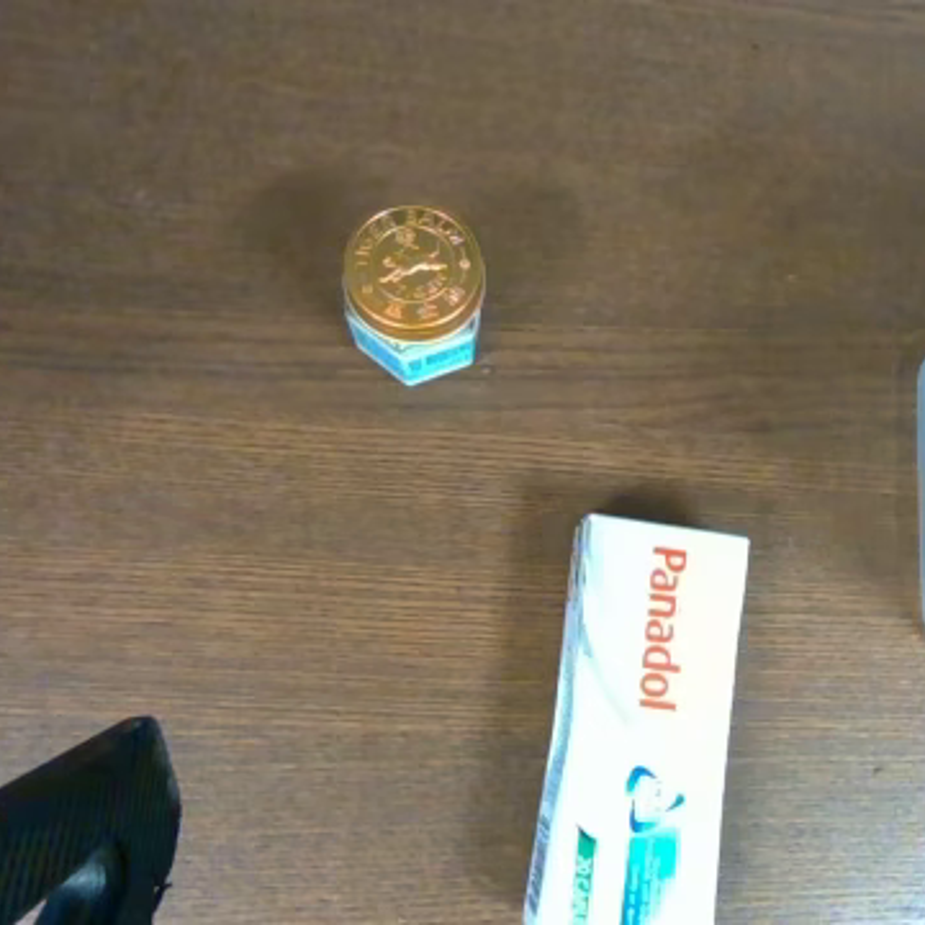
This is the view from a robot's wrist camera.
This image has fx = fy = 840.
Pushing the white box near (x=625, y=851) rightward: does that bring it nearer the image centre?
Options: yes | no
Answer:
no
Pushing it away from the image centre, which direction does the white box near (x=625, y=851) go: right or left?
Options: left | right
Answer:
right
